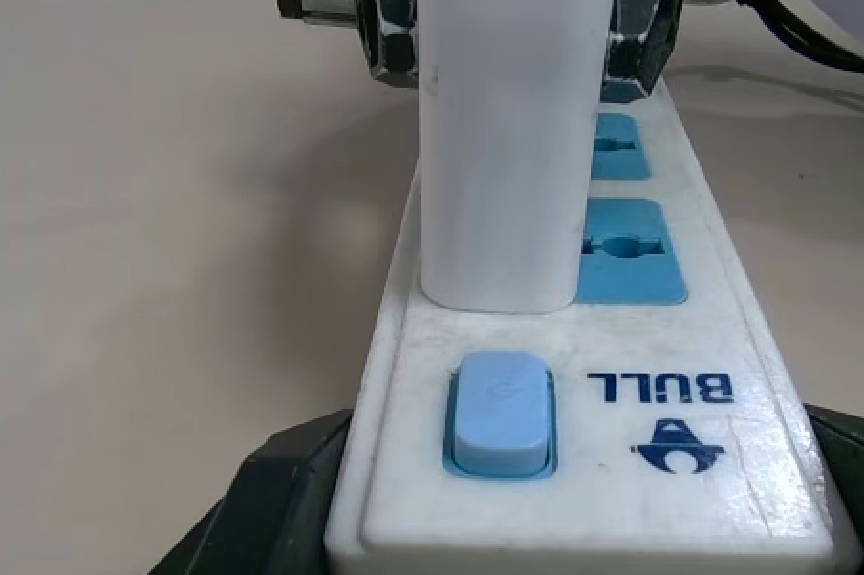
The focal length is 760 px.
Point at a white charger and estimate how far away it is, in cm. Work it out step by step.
Location: (503, 125)
Edge pixels: (419, 113), (597, 113)
Size in pixels = 597 - 419 = 178 px
Actual size ≈ 2.1 cm
Distance from the camera = focal length × actual size / size in pixels = 760 × 2.1 / 178 = 9.0 cm
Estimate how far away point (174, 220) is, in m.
0.184
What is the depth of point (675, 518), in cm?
7.8
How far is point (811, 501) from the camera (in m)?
0.079
